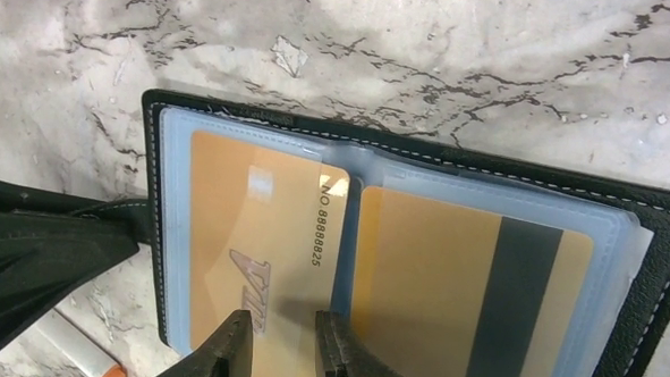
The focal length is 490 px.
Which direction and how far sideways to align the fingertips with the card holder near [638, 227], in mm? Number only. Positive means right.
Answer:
79
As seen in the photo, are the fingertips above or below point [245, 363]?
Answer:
Above.
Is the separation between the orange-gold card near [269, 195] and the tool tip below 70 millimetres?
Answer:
Yes.
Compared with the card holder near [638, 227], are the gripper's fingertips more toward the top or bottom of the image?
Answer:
Bottom.
